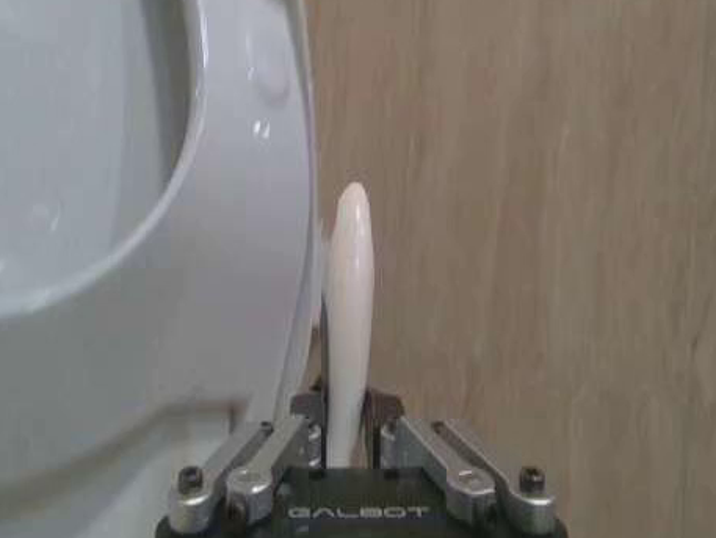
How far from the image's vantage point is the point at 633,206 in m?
0.466

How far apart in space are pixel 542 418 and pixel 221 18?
15.27 inches

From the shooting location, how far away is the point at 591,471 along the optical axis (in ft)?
1.521

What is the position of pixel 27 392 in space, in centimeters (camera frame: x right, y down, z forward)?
(-14.5, 4.1, 21.3)

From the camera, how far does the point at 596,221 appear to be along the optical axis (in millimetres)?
484

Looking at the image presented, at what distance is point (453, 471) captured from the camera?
5.53 inches

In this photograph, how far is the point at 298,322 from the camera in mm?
335

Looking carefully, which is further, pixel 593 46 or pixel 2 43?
pixel 593 46

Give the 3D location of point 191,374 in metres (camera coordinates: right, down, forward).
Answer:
(-0.094, 0.044, 0.279)

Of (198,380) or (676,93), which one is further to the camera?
(676,93)

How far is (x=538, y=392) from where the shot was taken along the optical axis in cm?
49.8

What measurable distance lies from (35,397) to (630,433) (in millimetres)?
443

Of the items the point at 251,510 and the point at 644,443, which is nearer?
the point at 251,510

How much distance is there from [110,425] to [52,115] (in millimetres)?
130

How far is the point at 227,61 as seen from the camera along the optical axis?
0.285 metres

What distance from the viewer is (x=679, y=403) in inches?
16.97

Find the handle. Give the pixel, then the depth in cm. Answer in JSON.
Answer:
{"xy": [348, 322], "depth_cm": 20.5}

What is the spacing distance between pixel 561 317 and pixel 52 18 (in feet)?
1.462
